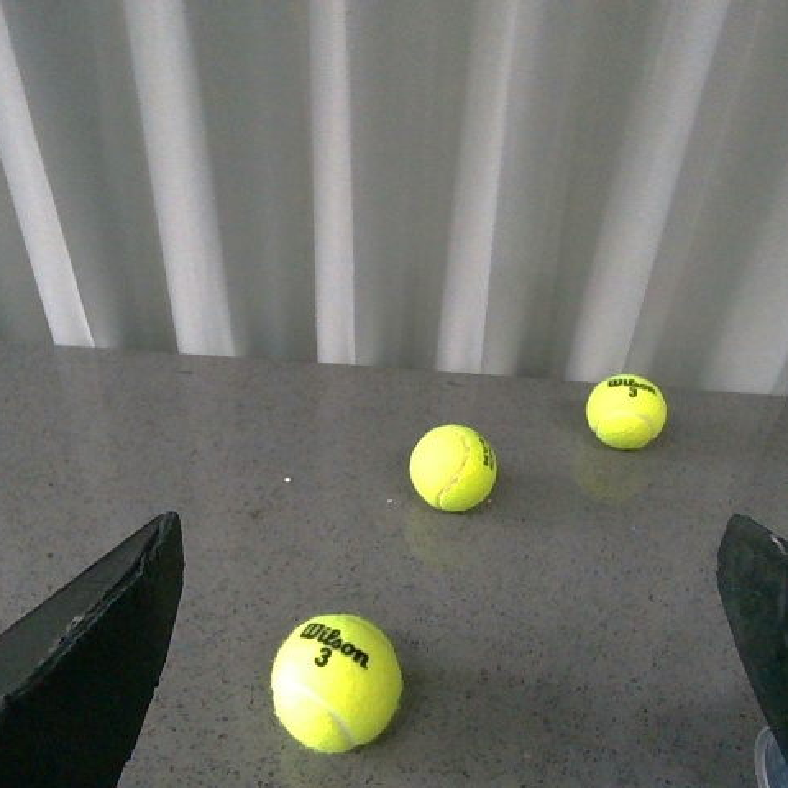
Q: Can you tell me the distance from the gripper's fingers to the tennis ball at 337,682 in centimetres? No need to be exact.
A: 25 centimeters
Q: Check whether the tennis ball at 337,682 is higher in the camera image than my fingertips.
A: no
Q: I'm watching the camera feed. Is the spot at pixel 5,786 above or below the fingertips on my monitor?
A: below
